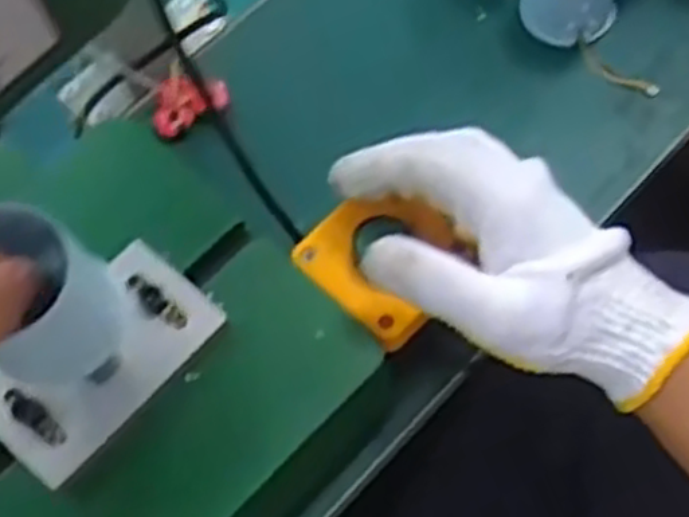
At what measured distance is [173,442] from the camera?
0.43 metres

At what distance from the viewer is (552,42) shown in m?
0.57

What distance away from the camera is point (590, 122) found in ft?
1.79

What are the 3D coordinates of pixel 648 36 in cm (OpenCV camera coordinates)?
(18.4, -13.5, 56.9)

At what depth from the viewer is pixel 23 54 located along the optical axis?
0.658ft

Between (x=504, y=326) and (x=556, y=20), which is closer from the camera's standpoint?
(x=504, y=326)

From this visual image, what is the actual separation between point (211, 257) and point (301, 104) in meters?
0.16

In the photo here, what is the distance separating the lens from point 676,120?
537 mm

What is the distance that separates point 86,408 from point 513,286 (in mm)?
191

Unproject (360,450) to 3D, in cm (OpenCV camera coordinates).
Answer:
(0.9, 9.7, 48.2)

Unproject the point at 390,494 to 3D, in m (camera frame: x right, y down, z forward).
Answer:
(0.028, 0.142, 0.571)

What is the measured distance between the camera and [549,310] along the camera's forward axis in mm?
406

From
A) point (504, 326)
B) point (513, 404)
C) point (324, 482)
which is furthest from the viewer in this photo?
point (513, 404)

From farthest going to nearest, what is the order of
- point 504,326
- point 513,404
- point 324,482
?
1. point 513,404
2. point 324,482
3. point 504,326

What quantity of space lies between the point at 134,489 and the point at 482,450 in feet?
0.68

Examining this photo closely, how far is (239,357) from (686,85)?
30.8 centimetres

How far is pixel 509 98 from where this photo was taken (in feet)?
1.84

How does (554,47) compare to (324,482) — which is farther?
(554,47)

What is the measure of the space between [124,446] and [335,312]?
10.8 cm

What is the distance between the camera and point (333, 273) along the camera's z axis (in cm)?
45.8

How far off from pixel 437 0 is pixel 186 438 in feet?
1.01

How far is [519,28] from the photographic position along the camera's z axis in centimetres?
57.6

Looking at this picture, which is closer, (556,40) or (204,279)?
(204,279)
